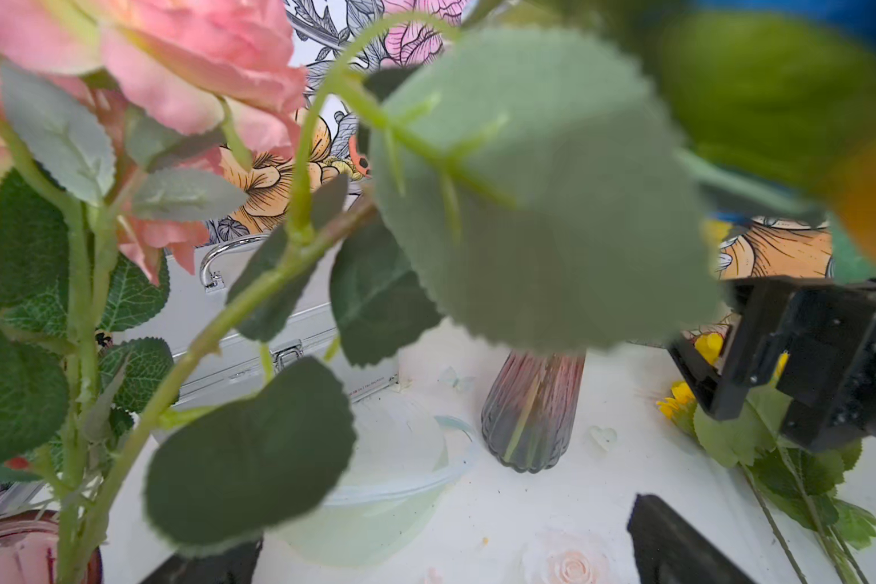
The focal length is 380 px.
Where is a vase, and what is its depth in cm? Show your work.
Location: (527, 417)
Opposite edges: (486, 401), (574, 417)
Apparent size = √((574 − 486)² + (417 − 401)²) = 89 px
Physical size ≈ 9.4 cm
Depth = focal length × physical size / apparent size = 380 × 9.4 / 89 = 40.1 cm
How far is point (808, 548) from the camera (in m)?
0.399
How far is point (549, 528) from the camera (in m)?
0.394
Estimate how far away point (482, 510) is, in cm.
40.3
